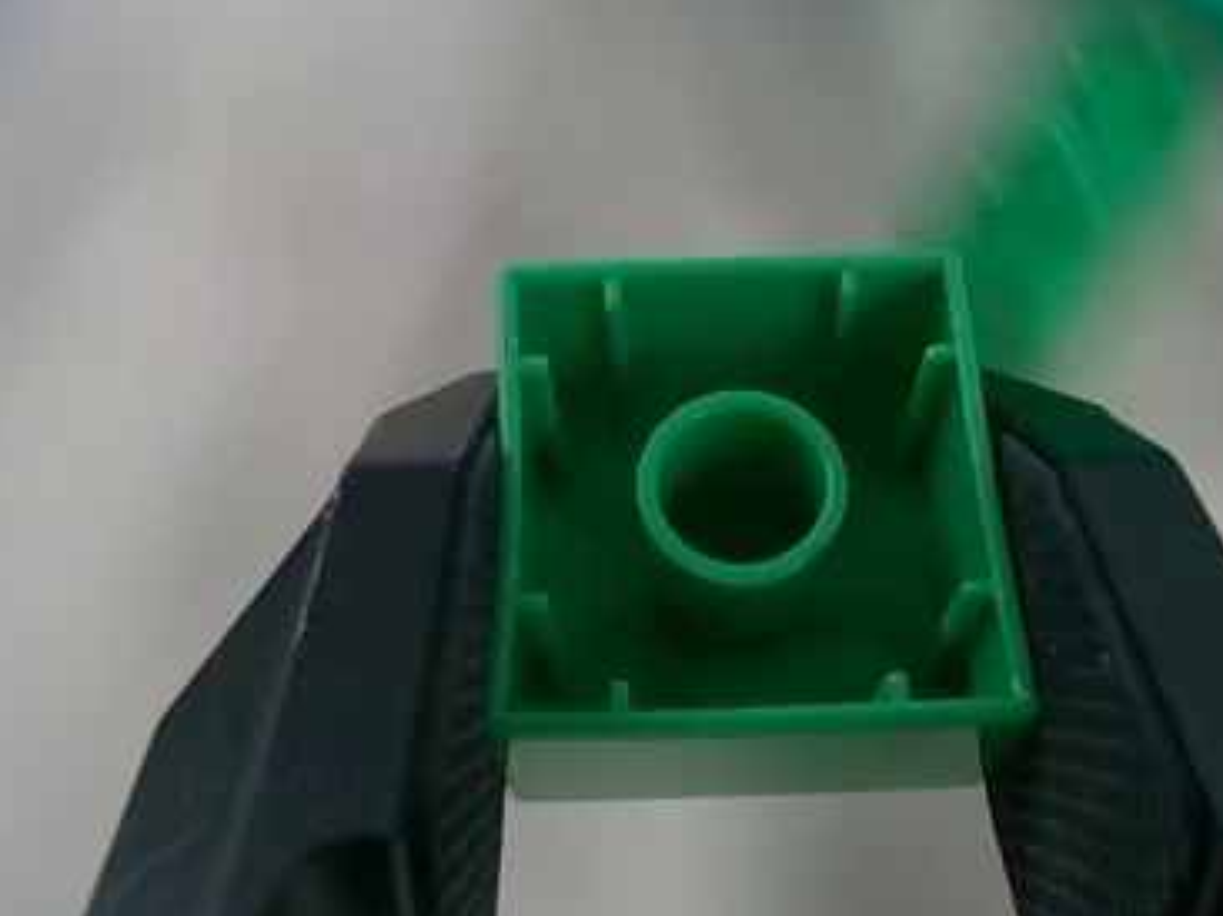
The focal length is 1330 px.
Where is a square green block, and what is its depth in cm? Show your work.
Pixel: (760, 593)
Edge pixels: (750, 262), (765, 790)
Span in the image = sqrt((765 - 750)^2 + (790 - 262)^2) = 528 px
True span ≈ 3.3 cm
Distance from the camera = focal length * true span / span in the image = 1330 * 3.3 / 528 = 8.3 cm
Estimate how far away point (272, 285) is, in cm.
15.3
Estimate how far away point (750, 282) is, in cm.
8.7
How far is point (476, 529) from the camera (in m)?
0.076
